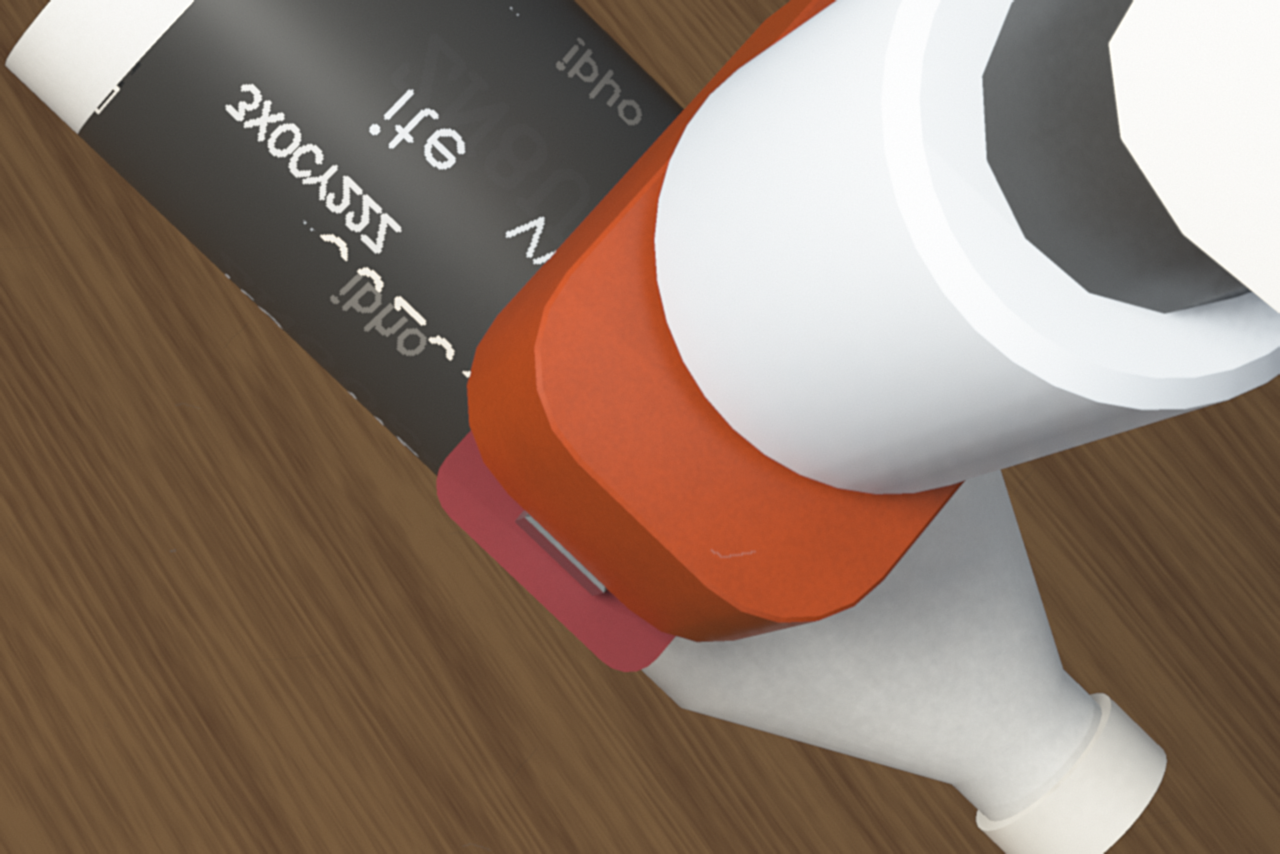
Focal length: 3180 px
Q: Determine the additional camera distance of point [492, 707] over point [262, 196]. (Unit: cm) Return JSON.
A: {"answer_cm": 97.6}
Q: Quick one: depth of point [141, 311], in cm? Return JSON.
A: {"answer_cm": 156.6}
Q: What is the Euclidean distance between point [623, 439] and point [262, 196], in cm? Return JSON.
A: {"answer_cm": 9.0}
